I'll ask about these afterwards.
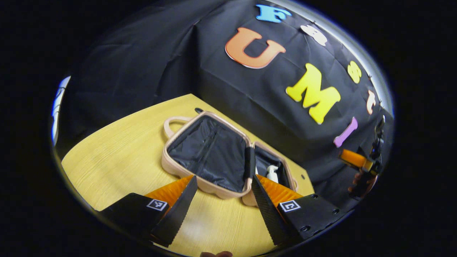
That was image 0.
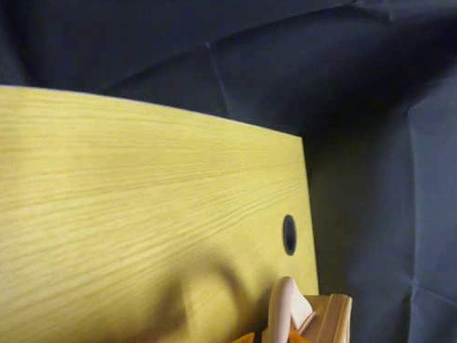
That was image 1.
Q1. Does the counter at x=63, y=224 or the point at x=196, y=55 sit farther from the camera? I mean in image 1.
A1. the point at x=196, y=55

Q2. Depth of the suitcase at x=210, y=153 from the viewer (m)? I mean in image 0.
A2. 0.276 meters

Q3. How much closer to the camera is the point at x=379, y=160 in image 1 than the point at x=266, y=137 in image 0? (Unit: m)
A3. 0.290 meters

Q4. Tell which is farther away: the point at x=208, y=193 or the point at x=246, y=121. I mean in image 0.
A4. the point at x=246, y=121

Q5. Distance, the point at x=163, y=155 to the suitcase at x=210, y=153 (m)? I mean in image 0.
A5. 0.125 meters

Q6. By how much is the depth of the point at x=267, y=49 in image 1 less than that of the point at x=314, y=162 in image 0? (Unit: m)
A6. 0.320 meters

